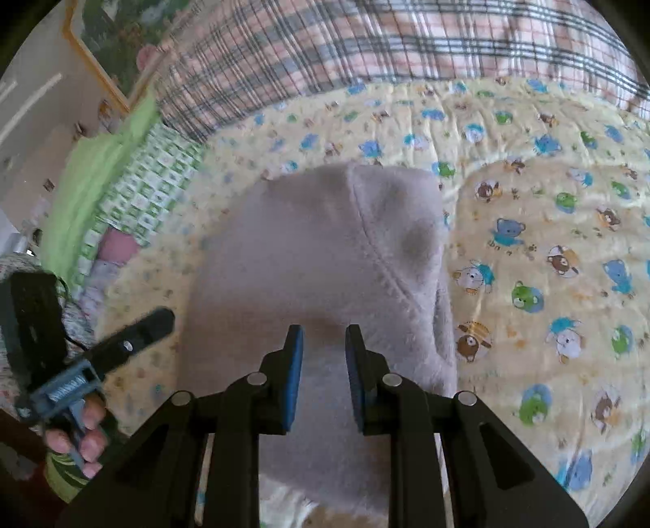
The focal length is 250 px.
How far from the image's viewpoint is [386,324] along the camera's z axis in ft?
0.443

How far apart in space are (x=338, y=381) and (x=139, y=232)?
0.704 metres

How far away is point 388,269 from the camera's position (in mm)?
156

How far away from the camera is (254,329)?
0.170 m

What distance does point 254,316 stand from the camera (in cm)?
17.6

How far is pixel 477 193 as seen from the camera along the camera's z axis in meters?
0.214

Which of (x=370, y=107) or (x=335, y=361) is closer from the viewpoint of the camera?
(x=335, y=361)

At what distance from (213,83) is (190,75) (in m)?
0.080

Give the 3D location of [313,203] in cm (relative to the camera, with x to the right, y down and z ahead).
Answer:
(-0.8, -6.0, 22.7)

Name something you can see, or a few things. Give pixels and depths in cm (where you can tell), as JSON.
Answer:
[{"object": "checked cloth", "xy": [150, 191], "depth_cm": 55.1}, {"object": "plaid blanket", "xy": [366, 45]}, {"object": "green sheet", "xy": [94, 171]}, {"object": "quilt", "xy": [549, 228]}, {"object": "fleece garment", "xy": [317, 252], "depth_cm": 18.7}]

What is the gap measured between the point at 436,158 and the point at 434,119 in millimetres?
70

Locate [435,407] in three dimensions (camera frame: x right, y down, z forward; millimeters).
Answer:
(38, 46, 68)

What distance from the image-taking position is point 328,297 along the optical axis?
0.160 metres

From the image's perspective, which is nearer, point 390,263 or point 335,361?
point 335,361

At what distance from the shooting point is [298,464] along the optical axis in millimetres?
111

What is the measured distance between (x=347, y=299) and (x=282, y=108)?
0.460m

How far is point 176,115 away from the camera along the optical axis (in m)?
0.558

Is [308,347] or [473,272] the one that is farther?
[473,272]
